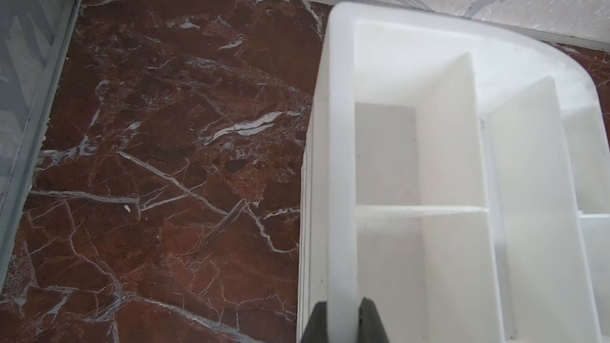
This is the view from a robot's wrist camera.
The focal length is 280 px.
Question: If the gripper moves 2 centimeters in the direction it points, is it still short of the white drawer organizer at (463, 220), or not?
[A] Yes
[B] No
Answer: A

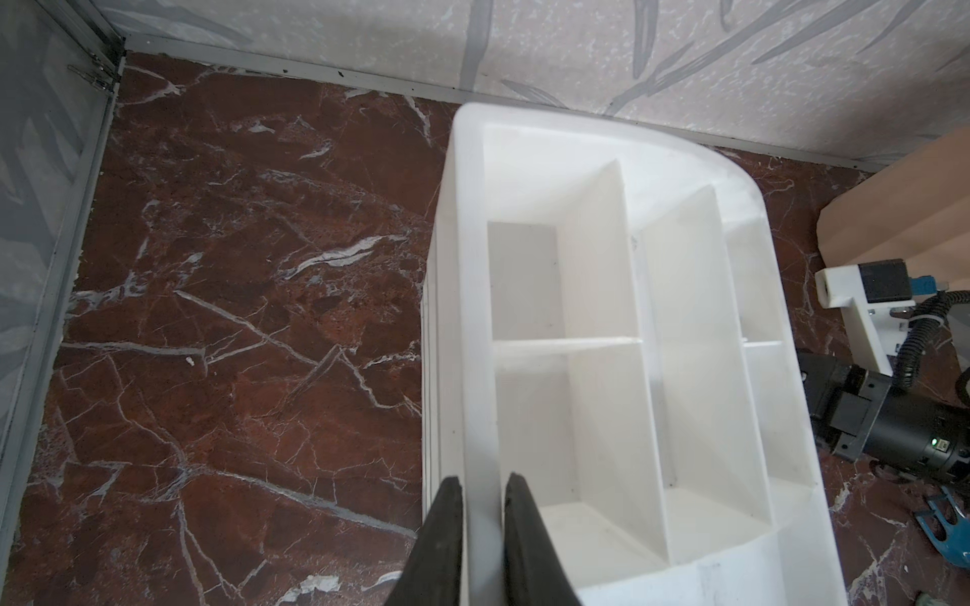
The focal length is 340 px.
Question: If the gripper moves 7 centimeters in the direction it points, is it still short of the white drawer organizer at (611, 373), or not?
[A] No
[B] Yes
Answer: A

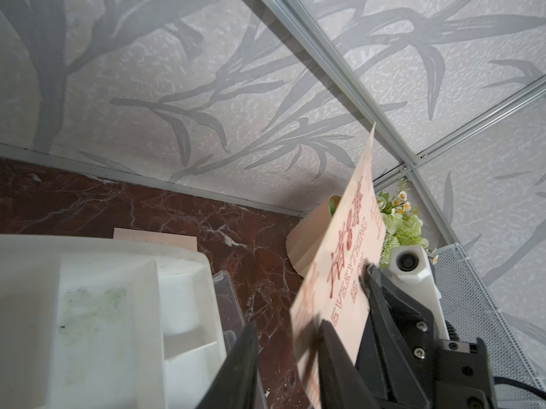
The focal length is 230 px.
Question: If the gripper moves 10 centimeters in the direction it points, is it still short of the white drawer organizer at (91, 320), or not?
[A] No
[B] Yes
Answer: A

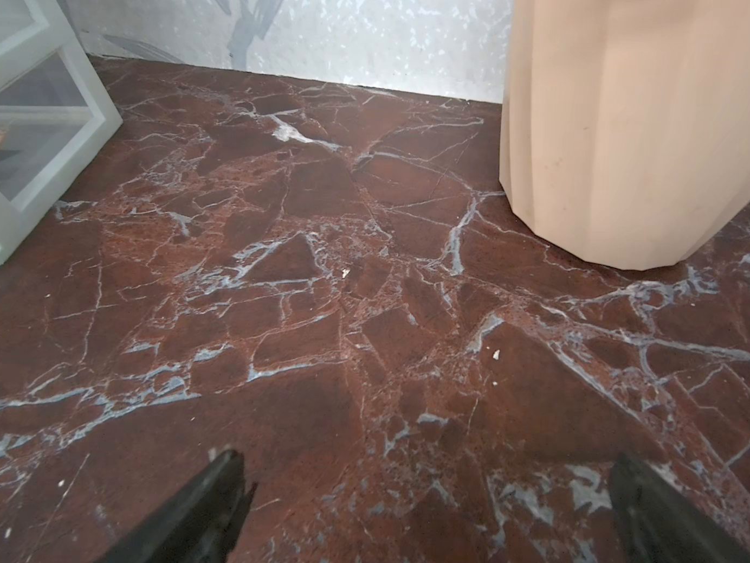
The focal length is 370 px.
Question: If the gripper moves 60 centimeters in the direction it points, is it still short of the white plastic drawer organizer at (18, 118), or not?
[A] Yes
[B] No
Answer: B

